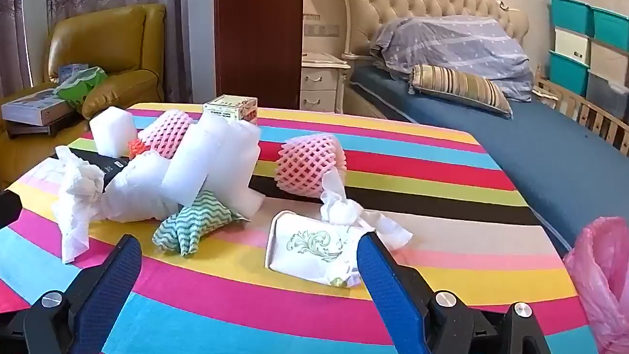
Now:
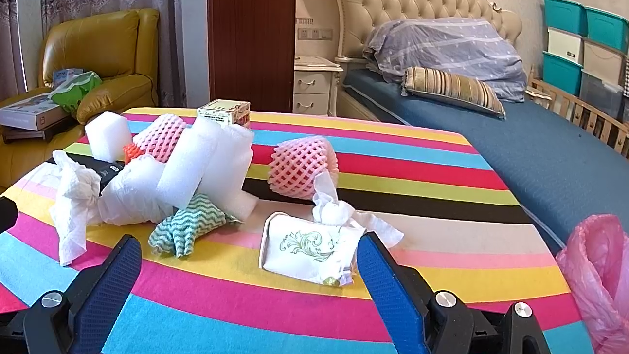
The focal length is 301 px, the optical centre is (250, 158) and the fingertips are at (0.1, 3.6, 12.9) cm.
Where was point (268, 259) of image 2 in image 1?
[275, 258]
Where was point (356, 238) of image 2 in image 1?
[358, 237]
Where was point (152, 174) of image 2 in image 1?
[157, 170]
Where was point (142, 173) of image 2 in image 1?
[146, 169]
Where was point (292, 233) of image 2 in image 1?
[299, 232]
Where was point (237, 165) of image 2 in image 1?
[244, 162]
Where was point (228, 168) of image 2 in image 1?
[234, 165]
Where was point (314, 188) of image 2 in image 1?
[322, 186]
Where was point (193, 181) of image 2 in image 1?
[199, 178]
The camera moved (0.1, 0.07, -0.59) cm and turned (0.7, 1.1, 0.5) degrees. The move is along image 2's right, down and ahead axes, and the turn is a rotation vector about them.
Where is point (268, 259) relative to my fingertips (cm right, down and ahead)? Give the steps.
In image 1: (275, 258)
Lens distortion: small
Corrected for the turn = (275, 258) rotated by (-0.7, -1.1, -0.5) degrees = (270, 262)
Disparity in y = 262 − 259 = 3 px, too small to triangulate
Estimated depth ≈ 26.0 cm
Right of the camera ≈ 1.6 cm
Down from the camera ≈ 9.1 cm
From the fingertips = (right, down, depth) − fingertips = (1.6, 9.1, 26.0) − (0.1, 3.6, 12.9) = (1.5, 5.5, 13.1) cm
Between the fingers? no
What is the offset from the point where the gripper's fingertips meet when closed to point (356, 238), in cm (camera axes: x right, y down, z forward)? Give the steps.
In image 1: (358, 237)
Lens distortion: small
Corrected for the turn = (358, 237) rotated by (-0.7, -1.1, -0.5) degrees = (353, 239)
Disparity in x = 353 − 356 = -3 px, too small to triangulate
Estimated depth ≈ 23.2 cm
Right of the camera ≈ 8.8 cm
Down from the camera ≈ 6.6 cm
From the fingertips = (right, down, depth) − fingertips = (8.8, 6.6, 23.2) − (0.1, 3.6, 12.9) = (8.7, 3.0, 10.3) cm
Between the fingers? no
